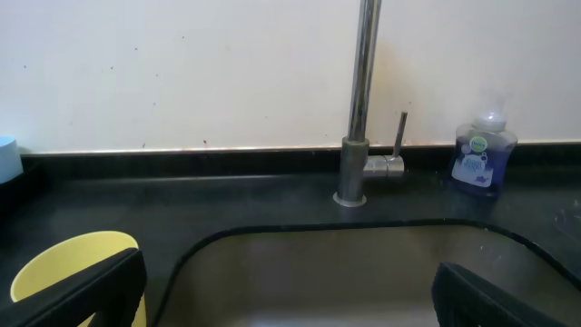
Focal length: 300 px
Comparing the faucet at (362, 109) with pixel (385, 187), the nearer to the camera is the faucet at (362, 109).
Looking through the camera, the soap bottle at (483, 158) is about 451 millimetres away.
The scene depth at pixel (139, 193) is 478 millimetres.
